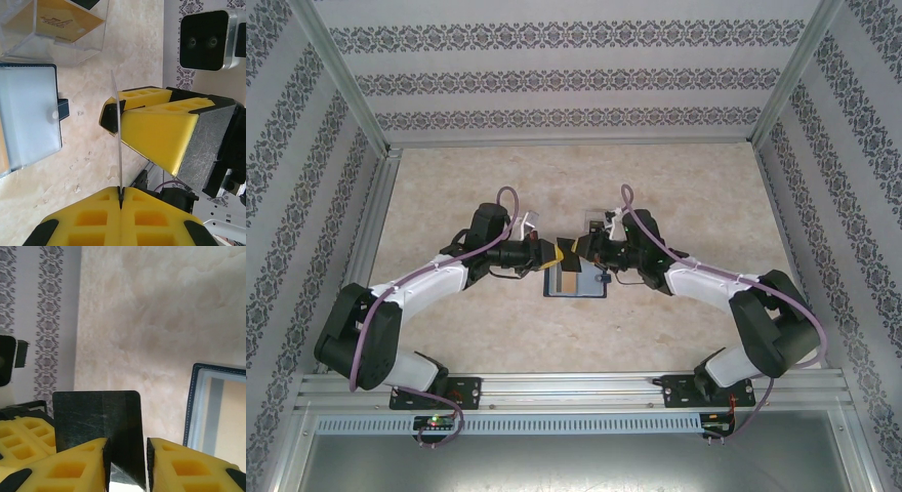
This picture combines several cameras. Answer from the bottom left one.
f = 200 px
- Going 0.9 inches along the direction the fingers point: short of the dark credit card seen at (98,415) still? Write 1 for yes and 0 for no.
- 0
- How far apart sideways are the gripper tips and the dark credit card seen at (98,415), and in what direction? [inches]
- Left by 0.6 inches.
